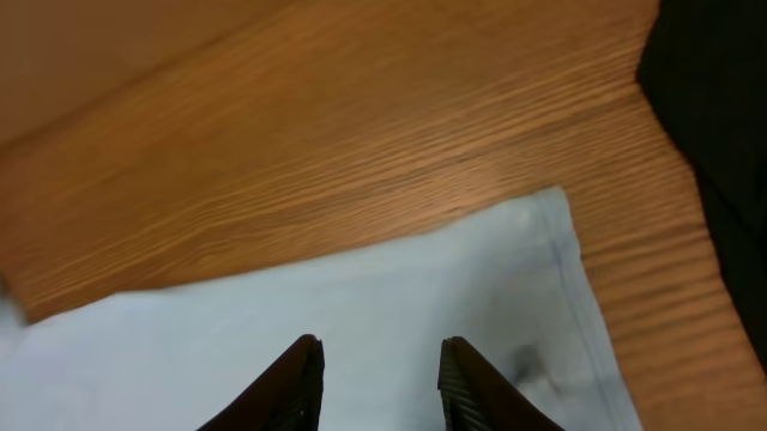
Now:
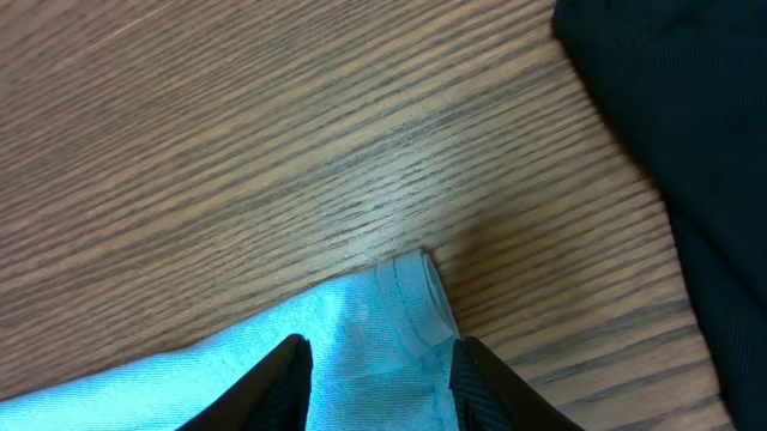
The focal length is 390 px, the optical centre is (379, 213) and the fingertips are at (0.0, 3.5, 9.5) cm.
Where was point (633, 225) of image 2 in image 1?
[675, 182]
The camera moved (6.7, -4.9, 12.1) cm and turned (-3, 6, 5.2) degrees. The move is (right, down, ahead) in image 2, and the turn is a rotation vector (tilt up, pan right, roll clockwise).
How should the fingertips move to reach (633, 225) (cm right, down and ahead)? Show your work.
In image 1: (675, 182)
Lens distortion: small
Corrected for the turn = (675, 182) rotated by (3, -6, -5.2) degrees = (612, 141)
Shift in y = 141 - 225 = -84 px
Pixels from centre = 141 - 213 = -72 px
Depth = (focal length * move down - pixels from centre * move ahead) / shift = (390 * (-4.9) - (-72) * 12.1) / (-84) = (-1911 - (-871.2)) / (-84) = -1039.8 / (-84) = 12.4 cm
Right of the camera = (x - centre x) * depth / focal length = (633 - 379) * 12.4 / 390 = 8.1 cm
Down from the camera = (y - centre y) * depth / focal length = (225 - 213) * 12.4 / 390 = 0.4 cm
Offset = (right, down, depth) - fingertips = (8.1, 0.4, 12.4) - (0.0, 3.5, 9.5) = (8.1, -3.1, 2.9) cm
Between the fingers? no
